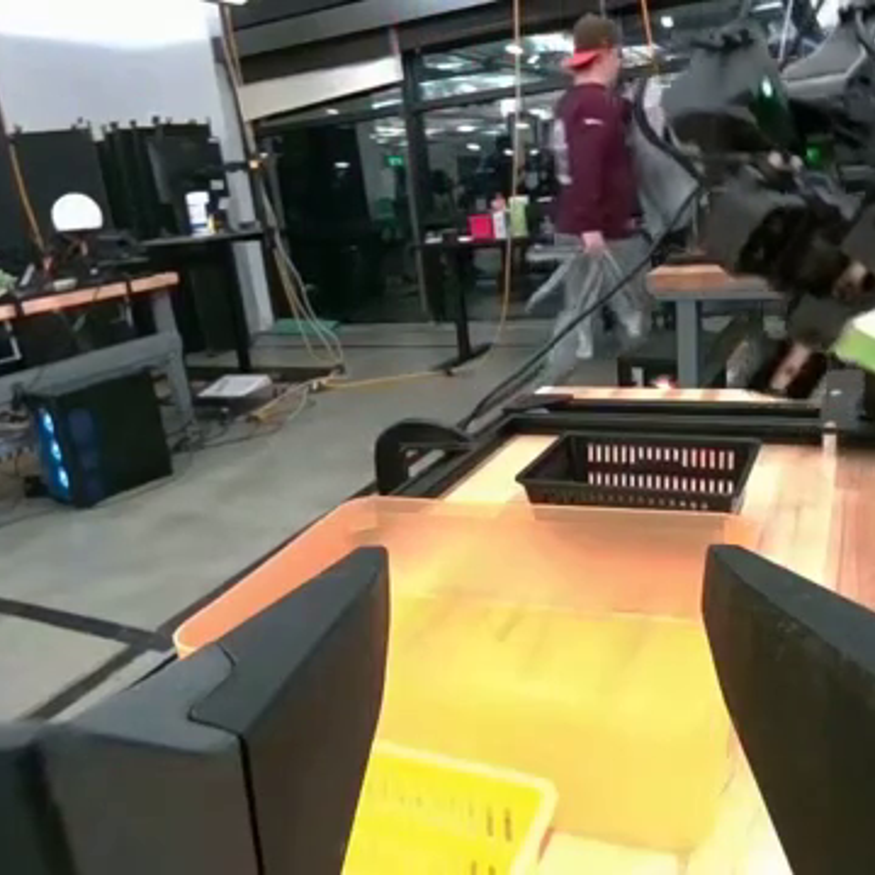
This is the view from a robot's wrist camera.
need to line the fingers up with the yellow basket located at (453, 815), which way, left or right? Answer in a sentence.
The lateral correction needed for the yellow basket is to the left.
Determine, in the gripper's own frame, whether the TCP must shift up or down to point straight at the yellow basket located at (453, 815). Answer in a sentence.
To aim directly at the yellow basket located at (453, 815), the end effector must shift, in its own frame, down.
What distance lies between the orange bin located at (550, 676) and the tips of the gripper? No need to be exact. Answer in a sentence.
The orange bin located at (550, 676) sits 329 mm from the gripper's fingertips.
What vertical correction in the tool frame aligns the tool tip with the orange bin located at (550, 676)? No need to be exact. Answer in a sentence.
The gripper's vertical error to the orange bin located at (550, 676), expressed in its own frame, is 204 mm down.
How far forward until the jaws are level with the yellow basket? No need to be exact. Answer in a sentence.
The forward offset of the yellow basket from the gripper's fingertips along the tool axis is 124 mm.
